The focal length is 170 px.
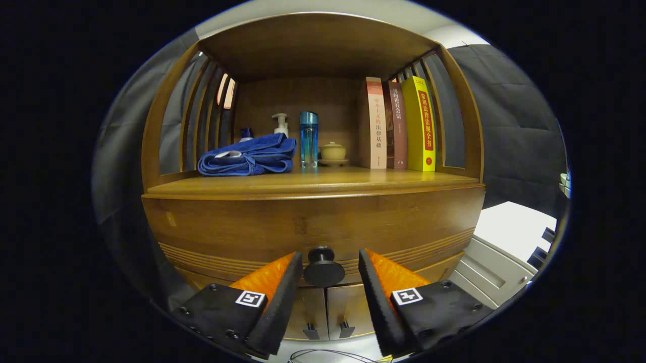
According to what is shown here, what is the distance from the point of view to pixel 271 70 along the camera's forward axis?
0.376 metres

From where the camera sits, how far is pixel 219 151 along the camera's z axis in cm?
26.5

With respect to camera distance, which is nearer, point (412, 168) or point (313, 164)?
point (412, 168)

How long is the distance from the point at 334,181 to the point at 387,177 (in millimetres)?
83

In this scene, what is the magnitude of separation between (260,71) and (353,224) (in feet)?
1.871

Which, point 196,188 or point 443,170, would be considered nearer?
point 196,188

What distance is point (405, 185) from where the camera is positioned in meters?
0.174

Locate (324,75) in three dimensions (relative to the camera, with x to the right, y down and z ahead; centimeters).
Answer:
(-1.0, -45.0, 44.5)

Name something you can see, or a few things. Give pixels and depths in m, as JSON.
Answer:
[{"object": "drawer knob", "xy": [324, 268], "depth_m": 0.125}, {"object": "table", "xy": [313, 182], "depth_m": 0.171}]

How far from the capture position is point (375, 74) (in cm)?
42.2

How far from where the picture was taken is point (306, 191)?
0.527 ft

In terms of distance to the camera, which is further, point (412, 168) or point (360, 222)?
point (412, 168)

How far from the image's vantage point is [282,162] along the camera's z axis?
27.9 centimetres

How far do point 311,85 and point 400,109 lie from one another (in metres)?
0.314

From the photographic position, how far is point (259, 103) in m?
0.445

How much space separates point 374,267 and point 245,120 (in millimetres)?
564

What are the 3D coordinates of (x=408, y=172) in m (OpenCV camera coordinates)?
(0.157, -0.036, 0.293)

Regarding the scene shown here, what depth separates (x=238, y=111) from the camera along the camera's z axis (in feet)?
1.441
